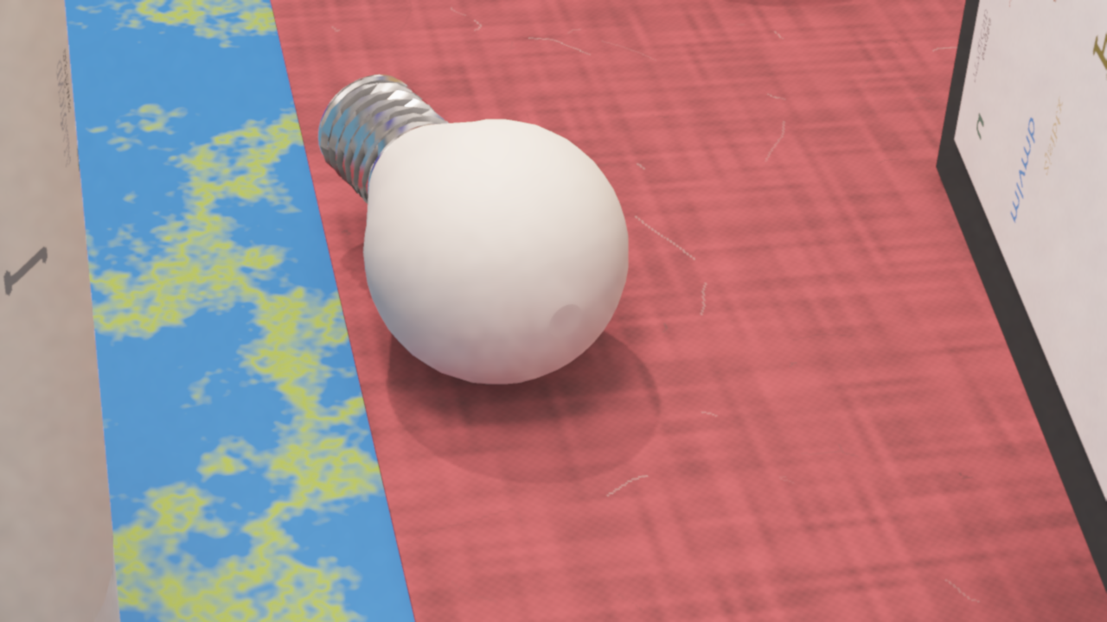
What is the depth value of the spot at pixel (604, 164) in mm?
541 mm
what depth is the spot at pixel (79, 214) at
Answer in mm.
318 mm
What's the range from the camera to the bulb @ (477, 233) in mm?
432 mm
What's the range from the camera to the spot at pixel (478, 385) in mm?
467 mm
